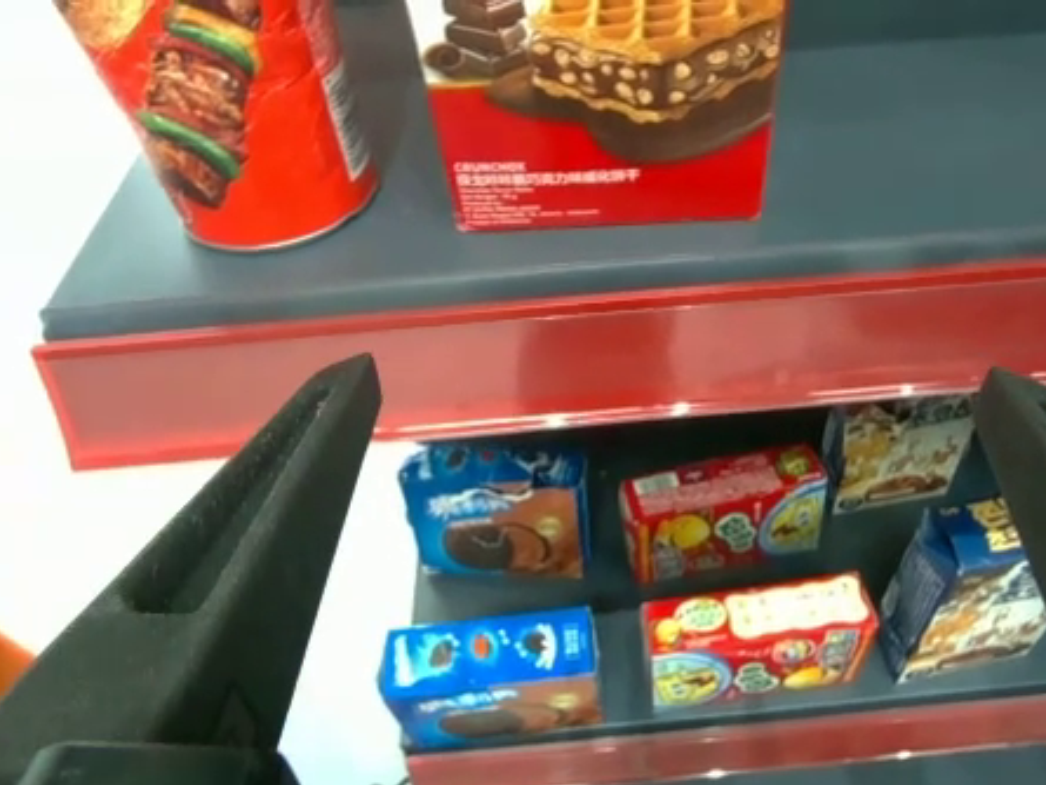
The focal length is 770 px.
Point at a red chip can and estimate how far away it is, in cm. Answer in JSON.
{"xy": [222, 69], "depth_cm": 20.1}
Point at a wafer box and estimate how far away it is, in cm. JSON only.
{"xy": [602, 97], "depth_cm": 20.8}
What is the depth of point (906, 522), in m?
0.632
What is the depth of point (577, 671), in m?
0.471
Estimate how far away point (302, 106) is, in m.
0.217
